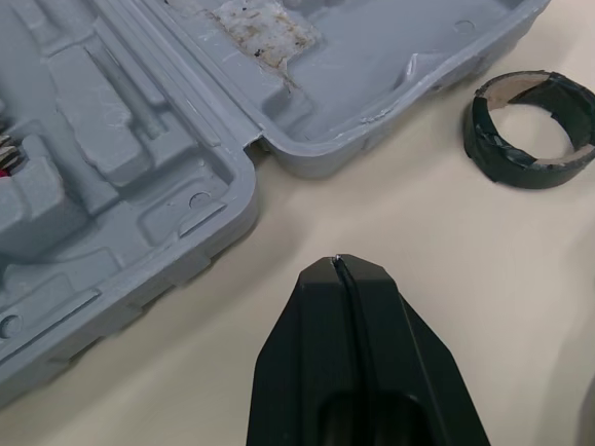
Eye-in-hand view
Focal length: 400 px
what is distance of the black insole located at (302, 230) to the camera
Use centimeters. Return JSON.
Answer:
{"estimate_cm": null}
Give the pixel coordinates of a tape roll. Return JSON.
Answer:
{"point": [533, 131]}
